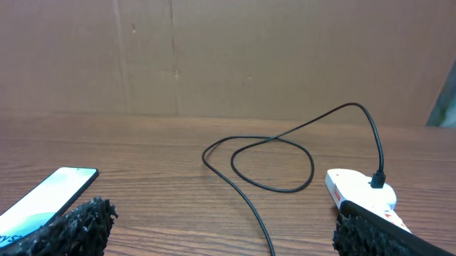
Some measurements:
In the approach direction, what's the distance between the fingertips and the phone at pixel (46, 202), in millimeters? About 185 millimeters.
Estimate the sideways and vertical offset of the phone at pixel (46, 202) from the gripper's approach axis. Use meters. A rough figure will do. The gripper should go 0.26 meters left and 0.17 meters down.
